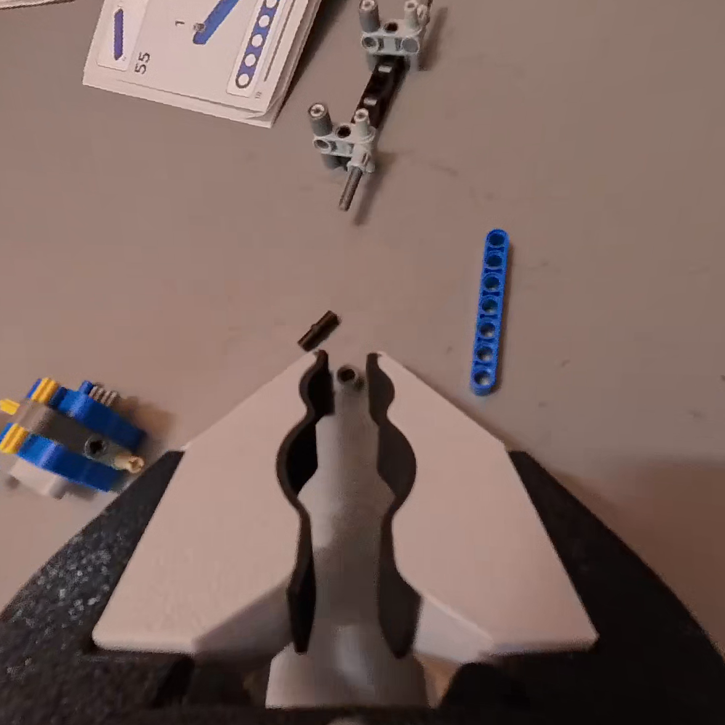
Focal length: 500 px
Prompt: Work out how far the point at (517, 52) is from the camera's viewpoint. Give it in inches.
Response: Its depth is about 8.1 in.

Prompt: Work out how far the point at (242, 568) is from the camera's viewpoint. Give it in inches.
Response: Its depth is about 2.8 in.

Prompt: Work out how far the point at (86, 81) is from the camera's viewpoint. Give it in inches.
Response: Its depth is about 9.5 in.

Prompt: Work out how far the point at (101, 301) is from the camera's viewpoint. Give it in inches.
Response: Its depth is about 7.7 in.

Prompt: Work out how far the point at (105, 186) is from the camera's viewpoint. Give it in inches.
Response: Its depth is about 8.6 in.

Prompt: Work out how far the point at (631, 467) is from the camera's viewpoint. Give it in inches.
Response: Its depth is about 5.6 in.

Prompt: What's the range from the camera to the point at (60, 84) in inches?
Response: The point at (60, 84) sits about 9.7 in away.

